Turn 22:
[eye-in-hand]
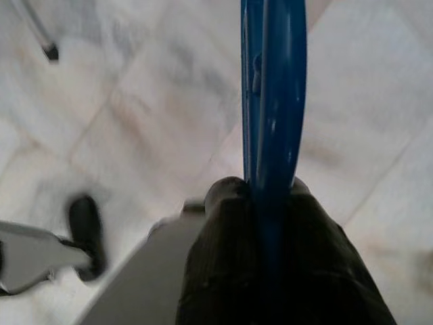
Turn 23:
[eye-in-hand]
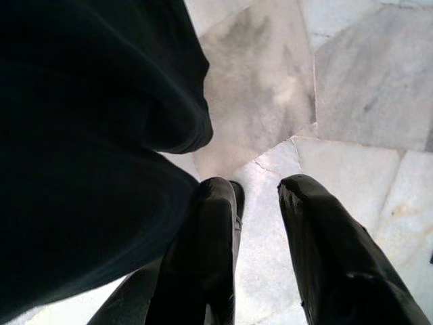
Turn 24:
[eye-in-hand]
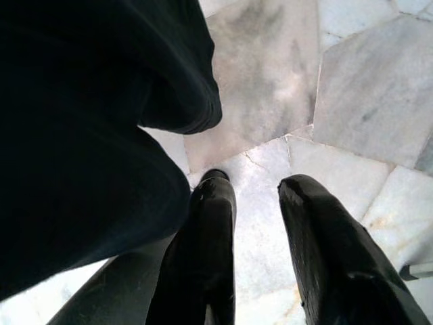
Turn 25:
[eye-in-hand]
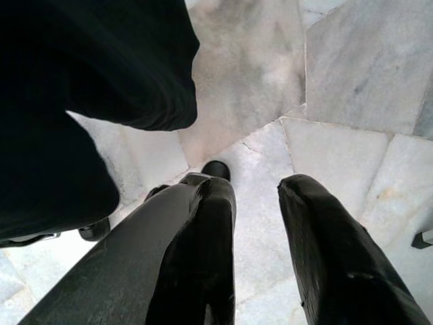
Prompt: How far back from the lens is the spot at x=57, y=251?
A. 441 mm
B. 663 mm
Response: B

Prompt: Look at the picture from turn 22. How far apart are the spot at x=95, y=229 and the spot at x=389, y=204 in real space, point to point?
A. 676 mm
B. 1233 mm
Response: A

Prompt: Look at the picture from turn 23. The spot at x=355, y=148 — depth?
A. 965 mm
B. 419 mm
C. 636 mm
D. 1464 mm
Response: C

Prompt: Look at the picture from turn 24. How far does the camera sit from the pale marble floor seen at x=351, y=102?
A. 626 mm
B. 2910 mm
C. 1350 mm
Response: A

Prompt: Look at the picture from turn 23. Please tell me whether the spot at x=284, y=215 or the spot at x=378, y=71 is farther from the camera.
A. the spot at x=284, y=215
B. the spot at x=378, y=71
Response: B

